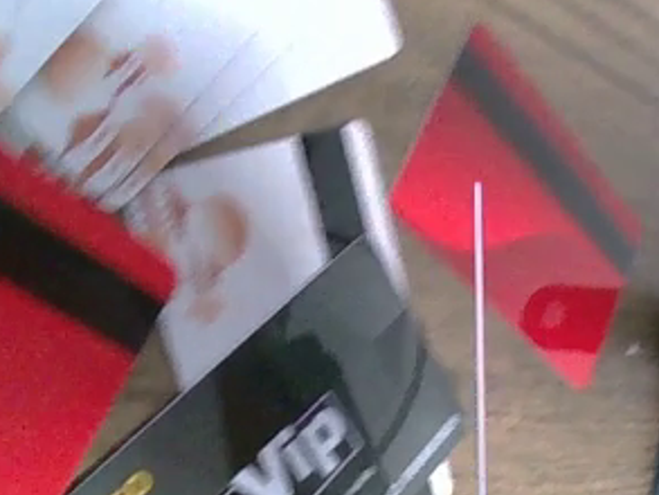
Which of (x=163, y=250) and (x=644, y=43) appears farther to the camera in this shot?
(x=644, y=43)

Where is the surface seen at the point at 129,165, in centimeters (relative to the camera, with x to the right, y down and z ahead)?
(-3.1, -1.3, 14.8)

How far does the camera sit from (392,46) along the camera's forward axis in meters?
0.187

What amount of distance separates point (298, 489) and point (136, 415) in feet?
0.121

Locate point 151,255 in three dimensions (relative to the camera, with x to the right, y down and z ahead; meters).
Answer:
(-0.028, 0.002, 0.150)

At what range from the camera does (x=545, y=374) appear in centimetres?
21.8

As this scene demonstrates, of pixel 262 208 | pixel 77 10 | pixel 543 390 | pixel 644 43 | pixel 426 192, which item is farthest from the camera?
pixel 644 43

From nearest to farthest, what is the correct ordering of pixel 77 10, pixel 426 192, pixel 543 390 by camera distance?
pixel 77 10 < pixel 426 192 < pixel 543 390

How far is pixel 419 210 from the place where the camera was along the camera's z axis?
0.191 metres

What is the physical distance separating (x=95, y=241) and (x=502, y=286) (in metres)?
0.100

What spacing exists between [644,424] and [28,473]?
177 millimetres

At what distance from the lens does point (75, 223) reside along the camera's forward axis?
0.142 metres

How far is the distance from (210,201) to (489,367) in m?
0.082

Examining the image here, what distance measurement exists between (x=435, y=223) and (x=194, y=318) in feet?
0.204

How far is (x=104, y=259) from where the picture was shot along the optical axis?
0.145 m

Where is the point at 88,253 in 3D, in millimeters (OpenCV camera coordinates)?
(-36, 1, 143)

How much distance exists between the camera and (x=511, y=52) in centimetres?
21.2

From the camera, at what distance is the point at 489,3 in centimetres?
20.6

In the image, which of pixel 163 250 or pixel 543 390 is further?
pixel 543 390

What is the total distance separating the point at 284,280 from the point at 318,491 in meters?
0.042

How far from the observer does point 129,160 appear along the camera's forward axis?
14.8 centimetres

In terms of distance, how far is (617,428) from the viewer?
9.40 inches

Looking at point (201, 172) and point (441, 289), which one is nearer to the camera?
point (201, 172)
